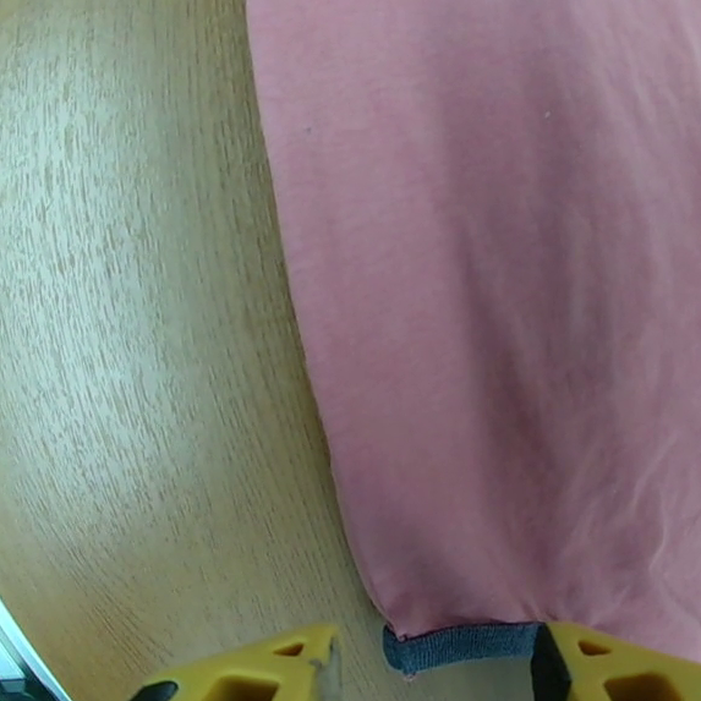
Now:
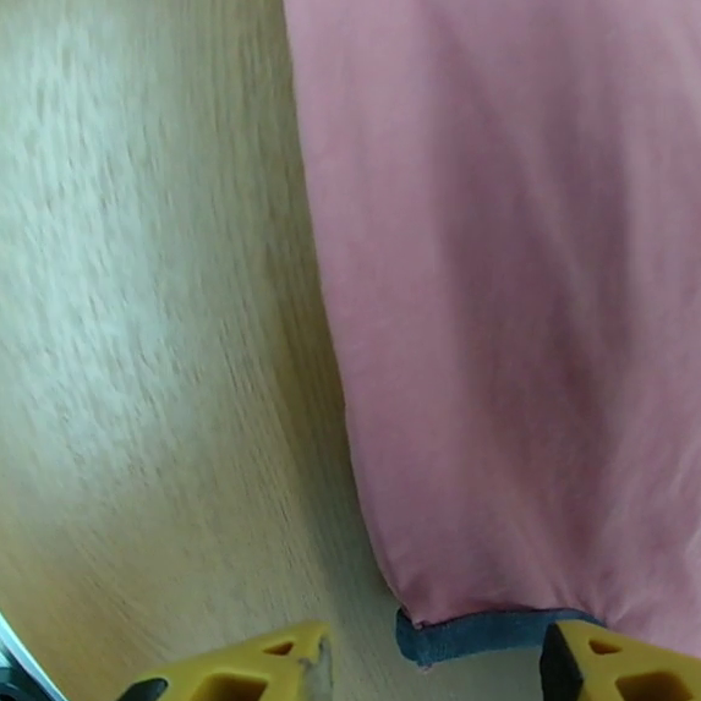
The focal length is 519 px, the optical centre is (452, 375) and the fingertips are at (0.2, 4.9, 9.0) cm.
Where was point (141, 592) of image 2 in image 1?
[146, 604]
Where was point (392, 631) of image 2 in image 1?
[378, 644]
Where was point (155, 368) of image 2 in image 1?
[157, 408]
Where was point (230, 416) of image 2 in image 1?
[220, 447]
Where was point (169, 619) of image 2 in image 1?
[172, 628]
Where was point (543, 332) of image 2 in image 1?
[495, 384]
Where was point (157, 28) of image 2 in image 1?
[144, 117]
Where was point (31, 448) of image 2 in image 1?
[50, 476]
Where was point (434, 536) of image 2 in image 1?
[411, 561]
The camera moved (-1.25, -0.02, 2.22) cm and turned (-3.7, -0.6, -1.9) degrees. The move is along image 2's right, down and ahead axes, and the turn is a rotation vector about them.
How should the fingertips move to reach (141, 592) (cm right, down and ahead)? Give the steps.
Same point in image 1: (146, 604)
Lens distortion: too large to triangulate
Estimated depth ~ 12.5 cm
Right of the camera ~ -9.6 cm
Down from the camera ~ 6.7 cm
From the fingertips = (right, down, depth) - fingertips = (-9.6, 6.7, 12.5) - (0.2, 4.9, 9.0) = (-9.8, 1.8, 3.5) cm
Between the fingers? no
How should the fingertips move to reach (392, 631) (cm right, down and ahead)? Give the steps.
Same point in image 1: (378, 644)
Lens distortion: too large to triangulate
Estimated depth ~ 16.4 cm
Right of the camera ~ -2.1 cm
Down from the camera ~ 9.0 cm
From the fingertips = (right, down, depth) - fingertips = (-2.1, 9.0, 16.4) - (0.2, 4.9, 9.0) = (-2.3, 4.1, 7.4) cm
Between the fingers? no
